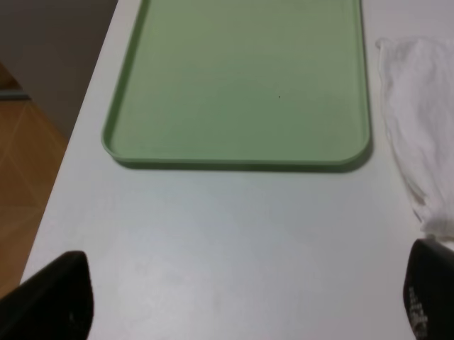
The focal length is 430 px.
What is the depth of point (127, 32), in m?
0.52
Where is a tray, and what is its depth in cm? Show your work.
Position in the image: (241, 78)
Edge pixels: (117, 85), (366, 85)
Apparent size = 366 - 117 = 249 px
Actual size ≈ 25.5 cm
Distance = focal length · actual size / apparent size = 430 · 25.5 / 249 = 44.0 cm
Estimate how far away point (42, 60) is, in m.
0.94
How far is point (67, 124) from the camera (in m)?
1.15
